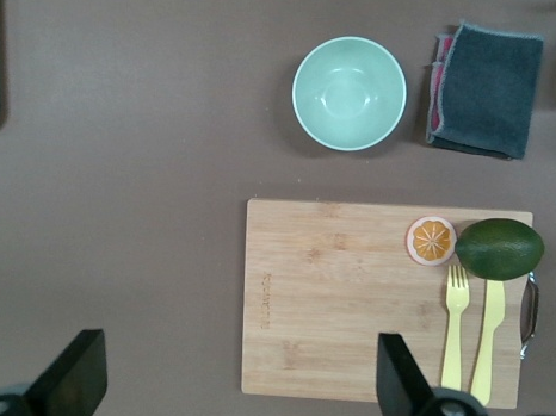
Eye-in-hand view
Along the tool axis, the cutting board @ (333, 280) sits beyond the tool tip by 0.368 metres.
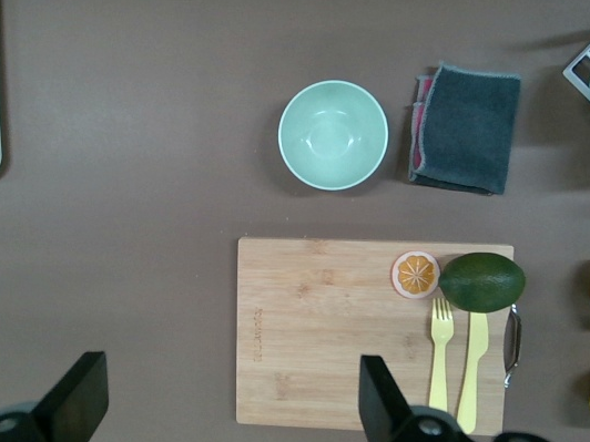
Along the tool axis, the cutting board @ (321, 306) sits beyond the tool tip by 0.350 metres.
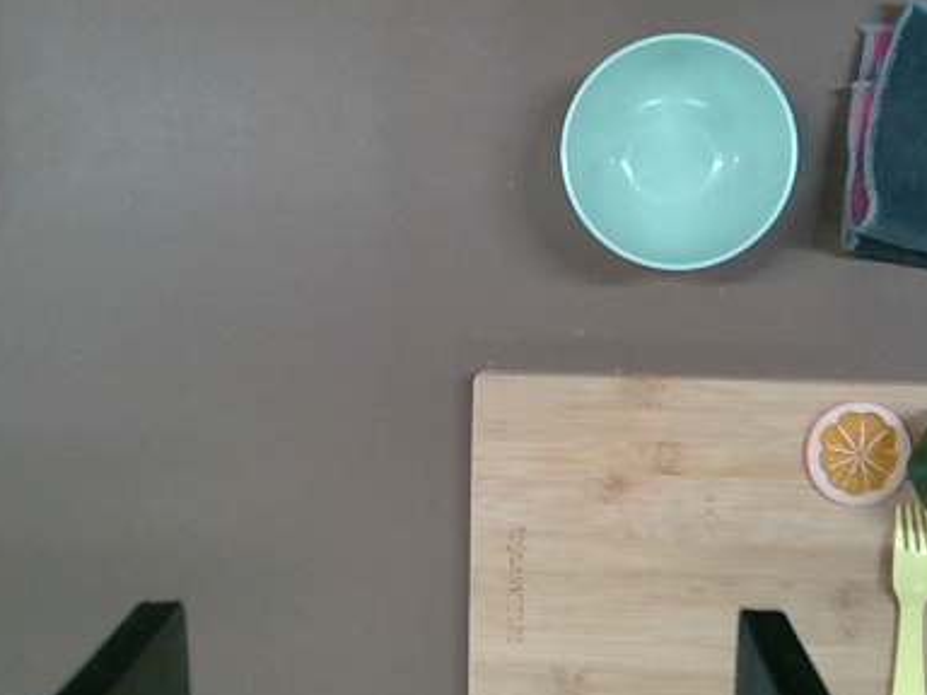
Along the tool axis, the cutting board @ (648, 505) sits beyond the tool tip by 0.351 metres.
